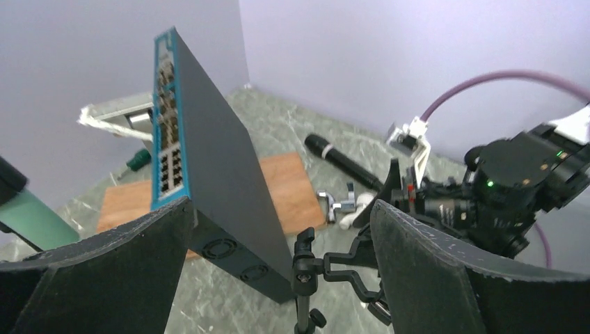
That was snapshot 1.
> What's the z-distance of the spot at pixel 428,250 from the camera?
Close to 8.5 cm.
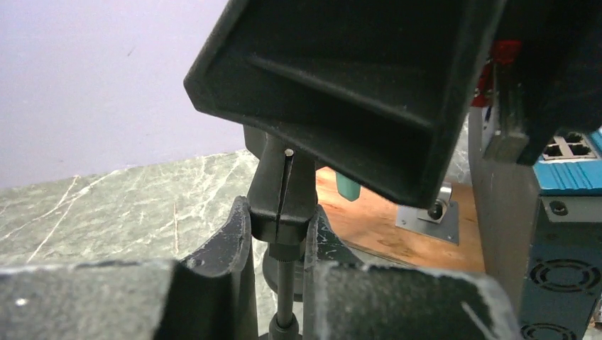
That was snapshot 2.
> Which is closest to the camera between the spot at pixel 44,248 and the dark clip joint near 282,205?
It's the dark clip joint near 282,205.
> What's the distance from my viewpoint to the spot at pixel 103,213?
49.6 cm or so.
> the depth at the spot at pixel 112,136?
The depth is 54.2 cm.
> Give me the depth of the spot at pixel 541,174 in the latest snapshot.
It's about 18.1 cm away.
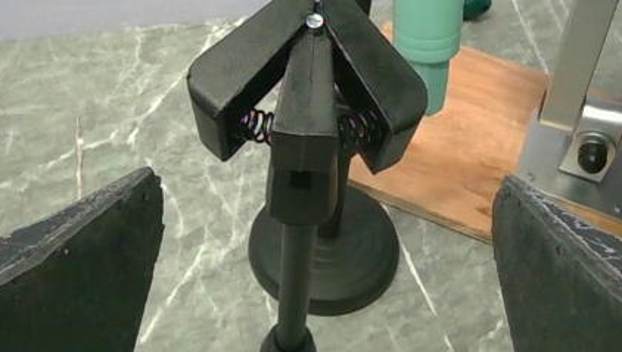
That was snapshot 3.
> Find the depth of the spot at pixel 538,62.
Looks like 65.3 cm.
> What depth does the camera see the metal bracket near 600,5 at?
41.8 cm or so.
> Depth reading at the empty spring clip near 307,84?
The empty spring clip near 307,84 sits about 13.6 cm away.
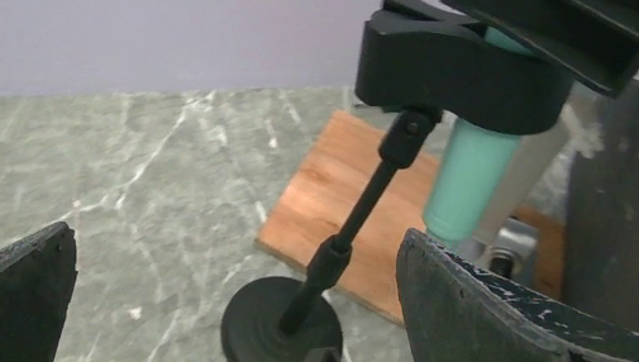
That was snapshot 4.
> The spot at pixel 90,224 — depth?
Around 50.0 cm.
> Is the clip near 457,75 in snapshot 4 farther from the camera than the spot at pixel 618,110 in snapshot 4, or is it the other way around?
Farther: the spot at pixel 618,110 in snapshot 4
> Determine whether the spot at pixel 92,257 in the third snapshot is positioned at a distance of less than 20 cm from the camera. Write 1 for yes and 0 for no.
1
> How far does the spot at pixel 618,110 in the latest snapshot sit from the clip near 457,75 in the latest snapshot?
That's roughly 29.4 cm.
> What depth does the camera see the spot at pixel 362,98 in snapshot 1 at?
About 79.8 cm.
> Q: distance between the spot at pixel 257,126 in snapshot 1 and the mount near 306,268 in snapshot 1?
Best guess: 65.4 cm.
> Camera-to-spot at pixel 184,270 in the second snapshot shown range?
Somewhere near 3.4 cm.
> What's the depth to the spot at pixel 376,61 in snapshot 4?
About 26.4 cm from the camera.
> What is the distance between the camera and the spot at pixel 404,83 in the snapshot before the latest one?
Depth: 13.7 cm.
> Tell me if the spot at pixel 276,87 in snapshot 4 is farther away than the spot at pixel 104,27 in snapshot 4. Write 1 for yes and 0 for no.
1
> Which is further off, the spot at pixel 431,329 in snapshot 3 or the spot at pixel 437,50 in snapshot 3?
The spot at pixel 431,329 in snapshot 3 lies farther out.
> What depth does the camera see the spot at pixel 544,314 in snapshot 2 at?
Close to 23.4 cm.
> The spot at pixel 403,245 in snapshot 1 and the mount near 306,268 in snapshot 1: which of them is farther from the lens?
It's the mount near 306,268 in snapshot 1.
